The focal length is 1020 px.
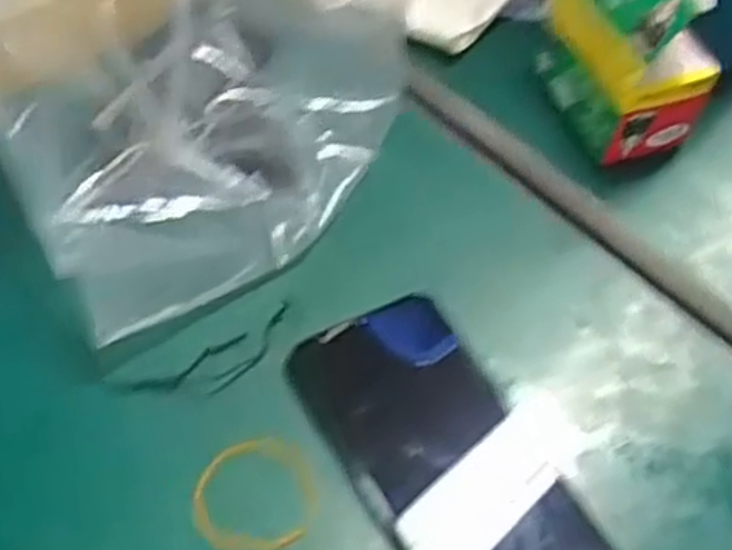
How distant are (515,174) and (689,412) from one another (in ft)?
0.470

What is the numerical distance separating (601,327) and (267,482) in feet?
0.559

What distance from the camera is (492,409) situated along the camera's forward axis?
1.404 feet

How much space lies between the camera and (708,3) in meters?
0.455

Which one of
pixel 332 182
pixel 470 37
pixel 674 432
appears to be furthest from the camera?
pixel 470 37

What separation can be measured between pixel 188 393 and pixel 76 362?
0.154 ft

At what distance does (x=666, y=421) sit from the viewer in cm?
44.0

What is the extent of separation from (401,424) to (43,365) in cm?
14.7

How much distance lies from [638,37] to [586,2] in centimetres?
4.1

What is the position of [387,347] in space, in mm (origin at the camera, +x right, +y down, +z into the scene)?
(9, 31, 441)

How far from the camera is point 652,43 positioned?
465 millimetres

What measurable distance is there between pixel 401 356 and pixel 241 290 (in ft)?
0.253

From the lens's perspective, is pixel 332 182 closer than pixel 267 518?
No

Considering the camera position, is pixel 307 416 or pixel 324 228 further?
pixel 324 228

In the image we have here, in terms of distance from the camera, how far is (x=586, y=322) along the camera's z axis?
1.532 ft

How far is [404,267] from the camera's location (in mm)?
465

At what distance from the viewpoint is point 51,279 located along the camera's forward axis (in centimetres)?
42.5

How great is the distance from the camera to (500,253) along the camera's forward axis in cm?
47.4

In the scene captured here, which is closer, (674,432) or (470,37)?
(674,432)

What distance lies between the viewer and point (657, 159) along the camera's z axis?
0.534 m

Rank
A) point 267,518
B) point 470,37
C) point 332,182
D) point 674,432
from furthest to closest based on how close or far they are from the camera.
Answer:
1. point 470,37
2. point 332,182
3. point 674,432
4. point 267,518

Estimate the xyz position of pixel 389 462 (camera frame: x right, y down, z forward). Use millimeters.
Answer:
(9, 75, 408)

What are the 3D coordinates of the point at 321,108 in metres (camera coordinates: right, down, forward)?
(-0.022, -0.083, 0.511)
